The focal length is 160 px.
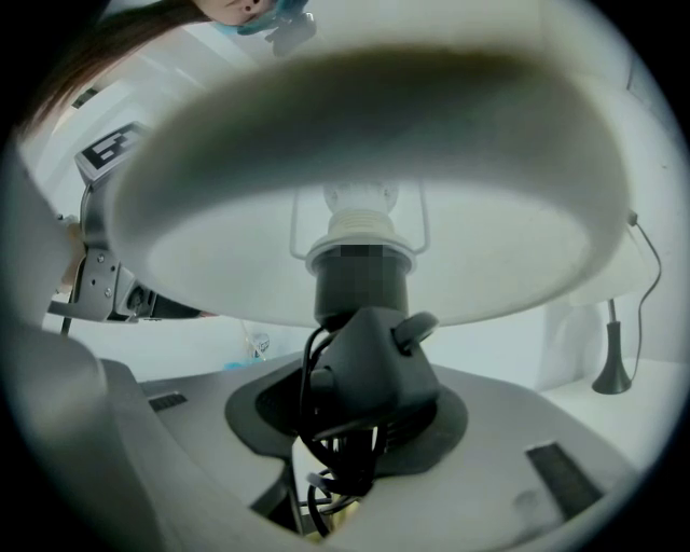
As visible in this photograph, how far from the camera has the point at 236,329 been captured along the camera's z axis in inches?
20.71

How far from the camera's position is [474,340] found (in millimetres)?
322

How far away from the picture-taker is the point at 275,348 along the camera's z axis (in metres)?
0.612

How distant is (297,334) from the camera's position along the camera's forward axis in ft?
2.066

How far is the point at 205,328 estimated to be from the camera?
43.4 centimetres
